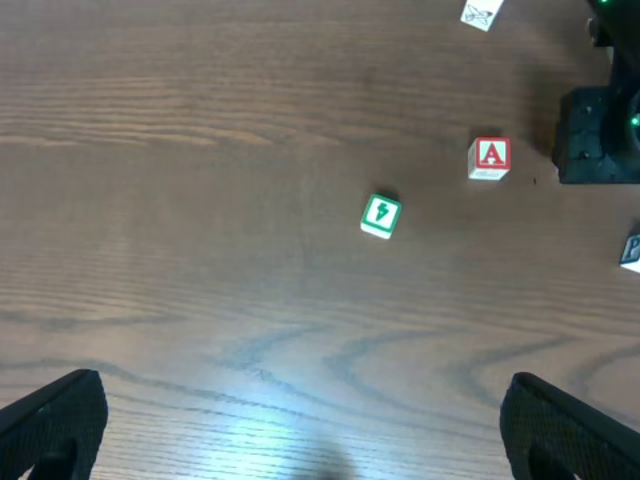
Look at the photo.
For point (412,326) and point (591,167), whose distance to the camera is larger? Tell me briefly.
My answer is point (412,326).
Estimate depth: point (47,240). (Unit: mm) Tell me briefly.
I'd say 451mm.
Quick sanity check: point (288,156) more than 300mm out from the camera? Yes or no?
Yes
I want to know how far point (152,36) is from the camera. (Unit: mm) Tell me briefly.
Maybe 482mm.
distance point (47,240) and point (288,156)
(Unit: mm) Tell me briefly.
Somewhere around 276mm.
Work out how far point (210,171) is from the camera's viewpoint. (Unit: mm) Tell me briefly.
Close to 448mm.
